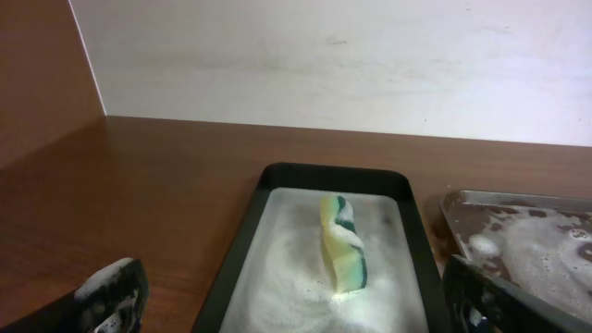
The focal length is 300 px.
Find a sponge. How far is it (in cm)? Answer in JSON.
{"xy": [342, 246], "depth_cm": 26.6}
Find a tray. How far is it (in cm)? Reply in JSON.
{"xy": [376, 188], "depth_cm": 40.7}
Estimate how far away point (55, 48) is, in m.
0.577
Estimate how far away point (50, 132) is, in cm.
57.3
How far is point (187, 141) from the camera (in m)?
0.575
